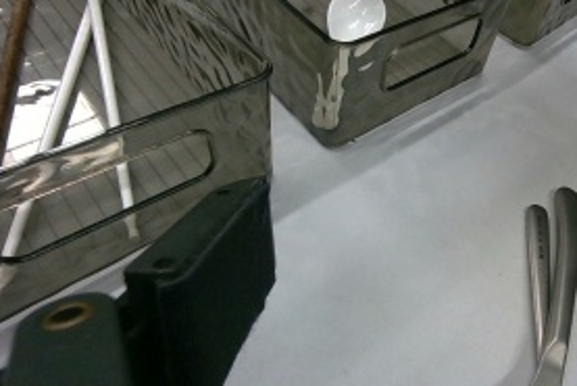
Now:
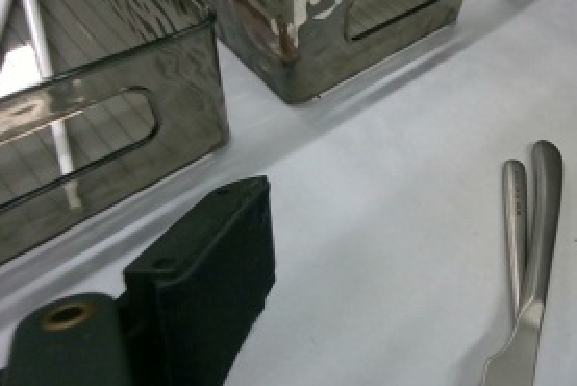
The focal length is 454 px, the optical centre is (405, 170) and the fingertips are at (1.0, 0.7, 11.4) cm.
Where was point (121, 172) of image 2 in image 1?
[175, 206]
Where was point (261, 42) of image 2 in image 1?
[304, 90]
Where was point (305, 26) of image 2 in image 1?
[347, 78]
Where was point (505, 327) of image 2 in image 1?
[529, 367]
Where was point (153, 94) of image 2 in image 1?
[213, 137]
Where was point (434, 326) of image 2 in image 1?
[459, 363]
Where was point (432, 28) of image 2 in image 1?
[459, 79]
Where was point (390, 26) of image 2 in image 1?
[421, 77]
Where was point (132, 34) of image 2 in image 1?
[187, 80]
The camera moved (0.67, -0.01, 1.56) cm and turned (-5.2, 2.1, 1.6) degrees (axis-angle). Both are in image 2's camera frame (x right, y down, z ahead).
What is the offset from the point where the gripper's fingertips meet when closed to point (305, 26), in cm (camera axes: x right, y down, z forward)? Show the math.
In image 1: (347, 78)
Lens distortion: small
With the camera's turn undone = (347, 78) rotated by (5.2, -2.1, -1.6) degrees = (325, 35)
Parallax in x = 325 - 305 = 20 px
Pixels from centre = 325 - 405 = -80 px
Depth = (focal length × move right - pixels from centre × move ahead) / parallax = (454 × 0.67 - (-80) × 1.56) / 20 = (304.18 - (-124.8)) / 20 = 428.98 / 20 = 21.4 cm
Right of the camera = (x - centre x) × depth / focal length = (305 - 405) × 21.4 / 454 = -4.7 cm
Down from the camera = (y - centre y) × depth / focal length = (26 - 170) × 21.4 / 454 = -6.8 cm
From the fingertips = (right, down, depth) - fingertips = (-4.7, -6.8, 21.4) - (1.0, 0.7, 11.4) = (-5.7, -7.5, 10.0) cm
If I closed now, would that point be between the fingertips? no
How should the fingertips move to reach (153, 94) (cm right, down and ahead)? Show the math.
In image 1: (213, 137)
Lens distortion: small
With the camera's turn undone = (213, 137) rotated by (5.2, -2.1, -1.6) degrees = (189, 100)
Parallax in x = 189 - 153 = 36 px
Pixels from centre = 189 - 405 = -216 px
Depth = (focal length × move right - pixels from centre × move ahead) / parallax = (454 × 0.67 - (-216) × 1.56) / 36 = (304.18 - (-336.96)) / 36 = 641.14 / 36 = 17.8 cm
Right of the camera = (x - centre x) × depth / focal length = (153 - 405) × 17.8 / 454 = -9.9 cm
Down from the camera = (y - centre y) × depth / focal length = (94 - 170) × 17.8 / 454 = -3.0 cm
From the fingertips = (right, down, depth) - fingertips = (-9.9, -3.0, 17.8) - (1.0, 0.7, 11.4) = (-10.9, -3.7, 6.4) cm
If I closed now, would that point be between the fingertips? no
